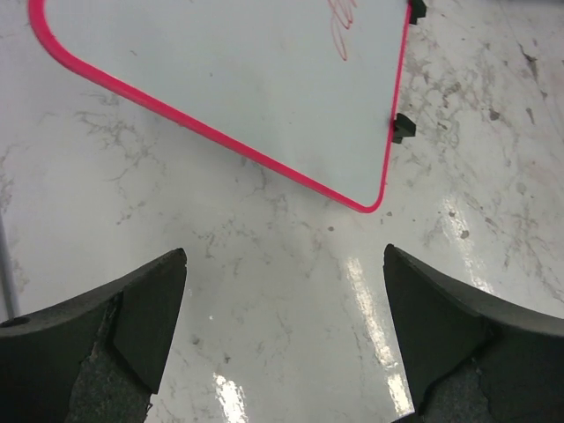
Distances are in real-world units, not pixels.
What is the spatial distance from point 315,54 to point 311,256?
6.99 inches

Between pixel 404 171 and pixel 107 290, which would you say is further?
pixel 404 171

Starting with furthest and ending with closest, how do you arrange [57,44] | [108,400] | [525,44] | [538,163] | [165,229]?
[525,44] → [538,163] → [165,229] → [57,44] → [108,400]

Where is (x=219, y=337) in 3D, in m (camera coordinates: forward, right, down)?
(0.306, -0.060, 0.111)

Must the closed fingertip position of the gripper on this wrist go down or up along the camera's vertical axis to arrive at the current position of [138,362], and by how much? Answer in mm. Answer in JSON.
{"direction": "down", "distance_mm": 26}

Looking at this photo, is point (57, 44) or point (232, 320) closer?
point (57, 44)

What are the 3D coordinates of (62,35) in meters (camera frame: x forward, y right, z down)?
(0.158, -0.104, -0.082)

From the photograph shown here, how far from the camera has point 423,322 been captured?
105 mm

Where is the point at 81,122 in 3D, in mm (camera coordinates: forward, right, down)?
(322, -194, -86)

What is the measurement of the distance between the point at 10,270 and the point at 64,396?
0.951 ft

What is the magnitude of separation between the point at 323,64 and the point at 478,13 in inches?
11.16

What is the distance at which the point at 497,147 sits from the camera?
389mm

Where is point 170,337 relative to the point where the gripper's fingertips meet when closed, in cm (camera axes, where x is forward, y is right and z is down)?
(-2.1, -4.2, 2.7)

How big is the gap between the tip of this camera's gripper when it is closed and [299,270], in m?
0.183

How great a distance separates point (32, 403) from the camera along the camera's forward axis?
0.210 feet

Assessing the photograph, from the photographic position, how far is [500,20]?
0.425m

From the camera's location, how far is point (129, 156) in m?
0.324

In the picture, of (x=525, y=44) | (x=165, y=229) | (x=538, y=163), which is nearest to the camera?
(x=165, y=229)

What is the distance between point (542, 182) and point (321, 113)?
0.960 ft

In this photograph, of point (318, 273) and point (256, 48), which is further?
point (318, 273)

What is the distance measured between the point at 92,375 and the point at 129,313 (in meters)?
0.021

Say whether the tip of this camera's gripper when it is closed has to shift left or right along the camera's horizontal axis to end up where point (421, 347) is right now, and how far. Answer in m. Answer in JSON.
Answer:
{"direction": "right", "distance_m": 0.044}

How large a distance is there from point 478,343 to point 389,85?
312 mm

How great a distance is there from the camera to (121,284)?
4.06 inches

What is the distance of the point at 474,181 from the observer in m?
0.376

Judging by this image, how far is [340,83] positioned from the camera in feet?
0.949

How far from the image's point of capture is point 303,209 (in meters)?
0.340
